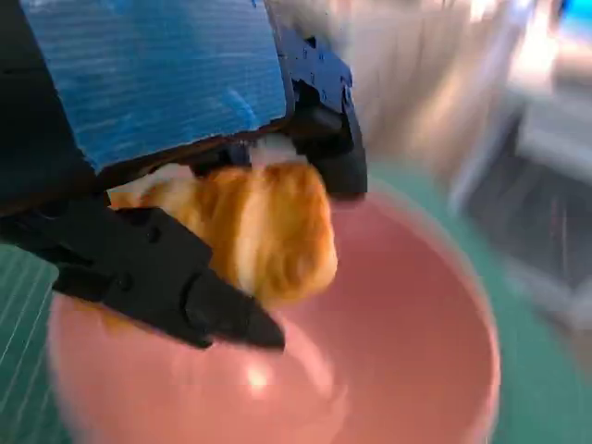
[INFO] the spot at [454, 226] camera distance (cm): 44.0
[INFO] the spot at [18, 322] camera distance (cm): 22.4
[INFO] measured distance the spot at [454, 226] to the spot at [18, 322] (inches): 16.9
